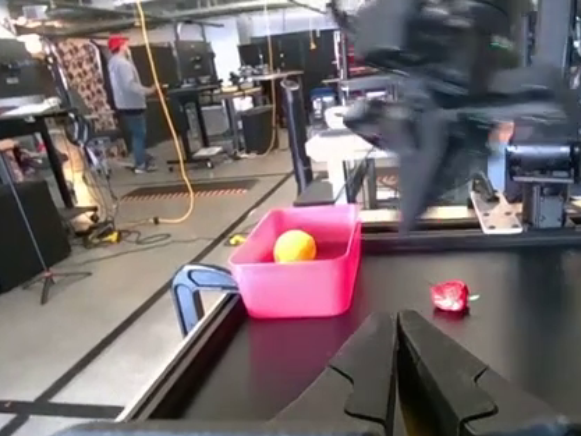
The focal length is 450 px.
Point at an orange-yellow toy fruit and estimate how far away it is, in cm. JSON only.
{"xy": [294, 247], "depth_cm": 56.0}
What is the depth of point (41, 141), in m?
3.660
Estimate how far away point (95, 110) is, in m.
4.127
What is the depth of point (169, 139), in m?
5.234
